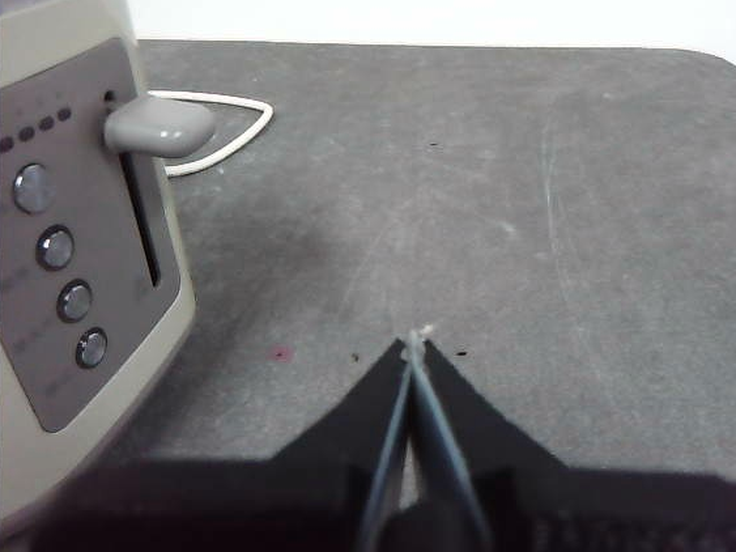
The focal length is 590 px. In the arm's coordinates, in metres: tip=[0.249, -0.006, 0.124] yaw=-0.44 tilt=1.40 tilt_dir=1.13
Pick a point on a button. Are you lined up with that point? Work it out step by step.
Button: pixel (33, 185)
Where the gripper would land if lowered vertically: below the image
Error right in the image ≈ -0.112 m
Error up in the image ≈ 0.051 m
Image right, in the arm's axes = (cos(yaw), sin(yaw)) = (cos(-0.44), sin(-0.44)) = (0.905, -0.426)
Image up, in the arm's axes = (-sin(yaw), cos(yaw)) = (0.426, 0.905)
Move = error right * image right + error up * image up = -0.112 * (0.905, -0.426) + 0.051 * (0.426, 0.905) = (-0.080, 0.094) m
Goal = tip + move = (0.249, -0.006) + (-0.080, 0.094) = (0.169, 0.088) m
Distance to move = sqrt((-0.080)^2 + 0.094^2) = 0.123 m
Lined up (within 0.02 m)? 0.123 >= 0.02, so no
